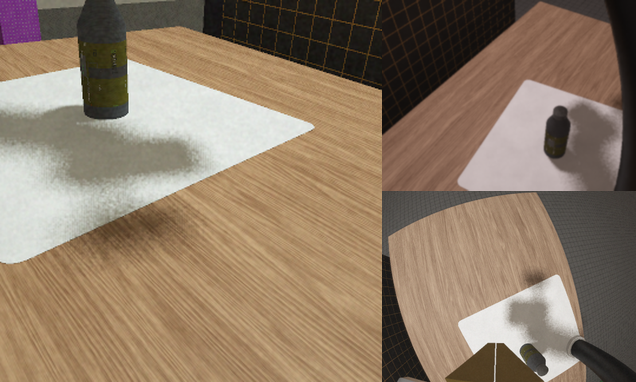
Estimate how far the spot at column 628, row 339 lies from the spot at column 473, row 239 in the physical scene.
Answer: About 2.330 metres.
From the viewpoint of this shot, is the spot at column 510, row 220 under 0.7 metres away? Answer yes or no.
Answer: Yes.
Give the depth of the bottle at pixel column 534, row 359 relative to the camera.
Answer: About 0.314 metres.
